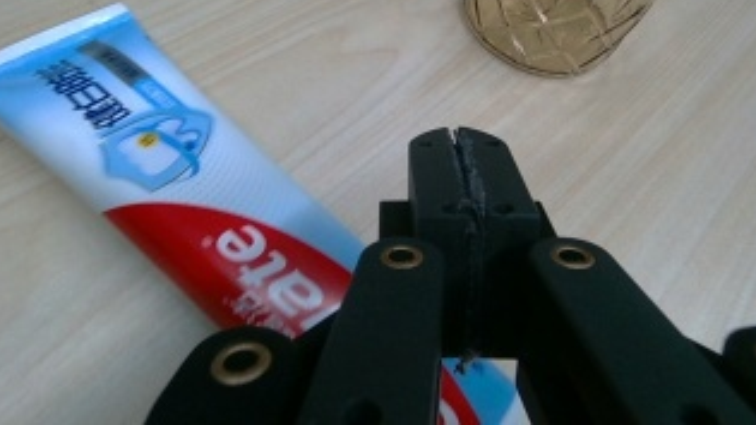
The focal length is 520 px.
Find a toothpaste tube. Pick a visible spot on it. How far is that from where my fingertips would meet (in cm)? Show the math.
Where the fingertips would meet: pixel (452, 171), depth ≈ 11.4 cm
Toothpaste tube: pixel (80, 90), depth ≈ 15.5 cm
Ahead = object depth - fingertip depth = 15.5 - 11.4 = 4.1 cm
Right of the fingertips ≈ -10.8 cm
Down from the fingertips ≈ -2.2 cm
Total distance = √(ahead² + right² + down²) = √(4.1² + (-10.8)² + (-2.2)²) = 11.8 cm
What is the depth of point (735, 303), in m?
0.177
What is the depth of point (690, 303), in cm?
17.4
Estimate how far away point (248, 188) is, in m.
0.139
